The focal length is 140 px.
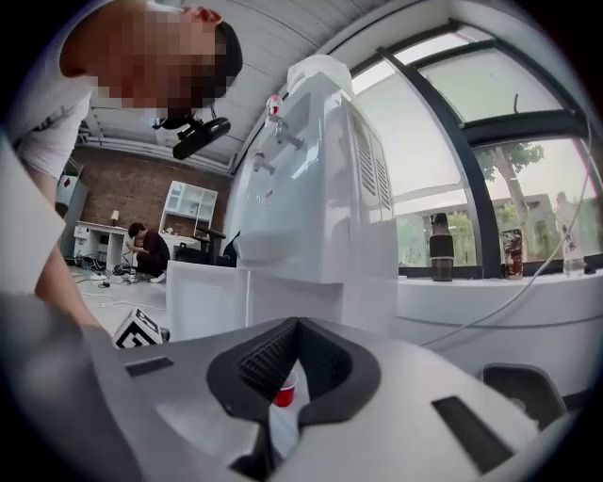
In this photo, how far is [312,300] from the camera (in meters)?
0.182

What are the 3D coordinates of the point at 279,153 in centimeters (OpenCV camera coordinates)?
(-5.6, -22.3, 31.1)

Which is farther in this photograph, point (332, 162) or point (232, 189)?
point (232, 189)

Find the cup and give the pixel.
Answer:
(284,390)

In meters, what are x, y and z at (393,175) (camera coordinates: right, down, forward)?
(0.524, -0.399, 0.688)

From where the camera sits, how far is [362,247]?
0.598 feet

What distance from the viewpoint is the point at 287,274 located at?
6.29 inches

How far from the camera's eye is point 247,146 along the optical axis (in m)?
2.451

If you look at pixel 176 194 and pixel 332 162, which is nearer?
pixel 332 162

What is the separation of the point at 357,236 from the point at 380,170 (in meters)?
0.226

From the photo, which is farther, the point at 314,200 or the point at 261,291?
the point at 261,291

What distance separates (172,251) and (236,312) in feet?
8.594

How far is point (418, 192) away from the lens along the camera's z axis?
1.912 feet

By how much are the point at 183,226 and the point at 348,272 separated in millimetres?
3556

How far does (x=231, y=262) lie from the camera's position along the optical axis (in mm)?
1167

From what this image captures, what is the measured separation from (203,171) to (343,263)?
402.4cm

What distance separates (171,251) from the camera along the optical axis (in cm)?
194.7

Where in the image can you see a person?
(145,249)

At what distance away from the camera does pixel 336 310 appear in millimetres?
150
